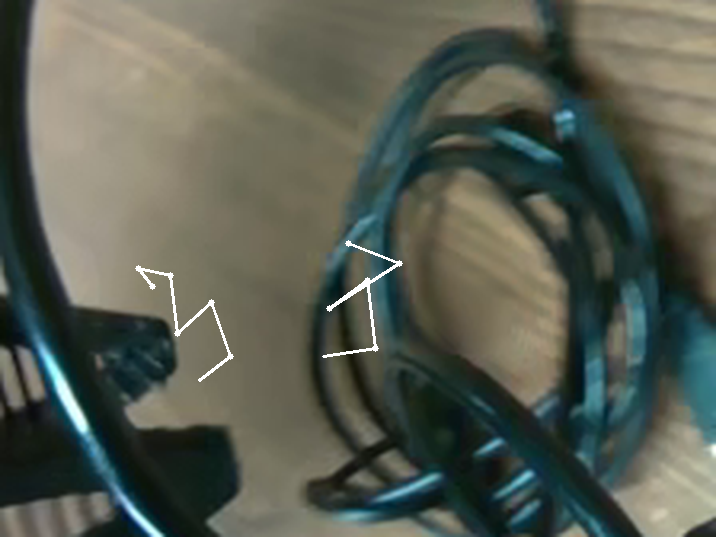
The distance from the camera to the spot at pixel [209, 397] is 42.2 cm.
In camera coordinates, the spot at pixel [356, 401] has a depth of 33.3 cm.
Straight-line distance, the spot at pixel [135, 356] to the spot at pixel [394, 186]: 7.5 cm.
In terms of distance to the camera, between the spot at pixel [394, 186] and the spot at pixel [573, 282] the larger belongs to the spot at pixel [394, 186].
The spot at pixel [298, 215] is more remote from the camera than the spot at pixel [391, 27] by 5.8 cm.
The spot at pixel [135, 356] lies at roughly 26.2 cm from the camera.
